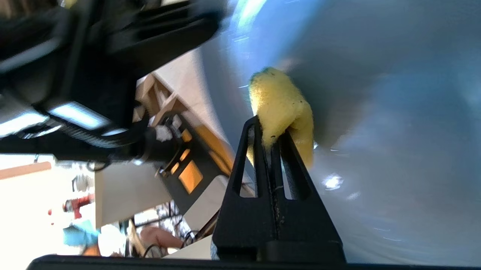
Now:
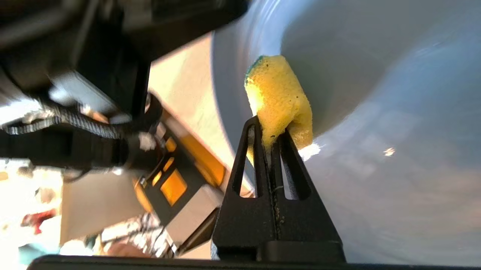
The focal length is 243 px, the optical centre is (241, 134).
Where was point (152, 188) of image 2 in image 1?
[171, 177]
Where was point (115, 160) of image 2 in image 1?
[133, 152]
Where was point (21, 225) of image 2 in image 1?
[63, 210]
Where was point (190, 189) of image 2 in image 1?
[206, 179]
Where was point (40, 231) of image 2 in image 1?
[79, 216]
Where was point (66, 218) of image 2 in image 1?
[99, 205]
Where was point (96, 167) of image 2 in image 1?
[116, 160]
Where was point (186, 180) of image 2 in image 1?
[201, 170]
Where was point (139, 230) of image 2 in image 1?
[168, 214]
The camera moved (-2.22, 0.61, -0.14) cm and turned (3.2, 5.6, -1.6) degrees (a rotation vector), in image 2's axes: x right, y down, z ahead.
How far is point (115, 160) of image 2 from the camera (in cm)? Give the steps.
In image 1: (133, 152)
Lens distortion: small
With the camera's turn undone = (133, 152) rotated by (-3.2, -5.6, 1.6) degrees = (102, 163)
Shift in x = 102 − 115 = -13 px
Pixels from centre = 102 − 241 = -139 px
Depth = (focal length × move right − pixels from centre × move ahead) ÷ shift = (243 × (-2.22) − (-139) × (-0.14)) ÷ (-13) = (-539.46 − 19.46) ÷ (-13) = -558.92 ÷ (-13) = 43.0 cm
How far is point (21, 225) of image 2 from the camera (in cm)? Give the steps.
In image 1: (63, 210)
Lens distortion: small
With the camera's turn undone = (63, 210) rotated by (-3.2, -5.6, 1.6) degrees = (17, 226)
Shift in x = 17 − 21 = -4 px, too small to triangulate
Estimated depth ≈ 117.8 cm
